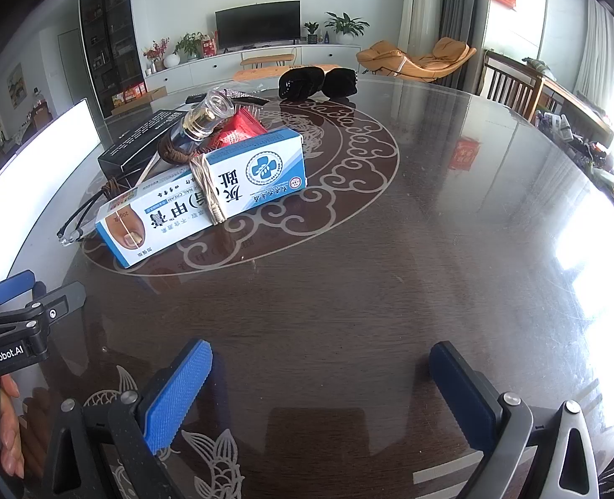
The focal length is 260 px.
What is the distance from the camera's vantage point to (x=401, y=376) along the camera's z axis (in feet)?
0.33

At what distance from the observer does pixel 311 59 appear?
2147mm

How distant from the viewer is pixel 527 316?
4.45 inches

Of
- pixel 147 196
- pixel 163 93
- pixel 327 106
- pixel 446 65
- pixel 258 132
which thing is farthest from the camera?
pixel 163 93

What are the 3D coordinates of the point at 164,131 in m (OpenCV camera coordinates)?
(-0.146, -0.122, 0.215)

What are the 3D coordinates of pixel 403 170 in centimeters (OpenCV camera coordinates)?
(8.3, -7.1, 20.7)

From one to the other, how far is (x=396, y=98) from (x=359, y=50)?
255.0 centimetres

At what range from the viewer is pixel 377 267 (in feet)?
0.46

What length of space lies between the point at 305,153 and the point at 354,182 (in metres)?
0.06

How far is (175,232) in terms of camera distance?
153 mm

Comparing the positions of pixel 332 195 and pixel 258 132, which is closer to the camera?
pixel 332 195

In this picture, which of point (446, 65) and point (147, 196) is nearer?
point (147, 196)

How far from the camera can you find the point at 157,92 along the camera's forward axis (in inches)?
82.25

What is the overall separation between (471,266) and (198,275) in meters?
0.17

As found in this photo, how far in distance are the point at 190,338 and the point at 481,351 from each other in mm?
152

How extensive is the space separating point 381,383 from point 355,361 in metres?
0.02

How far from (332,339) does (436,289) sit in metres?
0.07

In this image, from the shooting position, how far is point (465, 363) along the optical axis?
7.7 centimetres

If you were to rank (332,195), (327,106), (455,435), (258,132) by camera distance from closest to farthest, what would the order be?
(455,435) → (332,195) → (258,132) → (327,106)

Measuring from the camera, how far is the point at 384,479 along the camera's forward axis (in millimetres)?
71

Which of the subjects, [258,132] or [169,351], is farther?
[258,132]

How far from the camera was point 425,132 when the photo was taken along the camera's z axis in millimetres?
265

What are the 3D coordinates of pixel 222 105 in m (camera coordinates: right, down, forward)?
(-0.047, -0.079, 0.120)
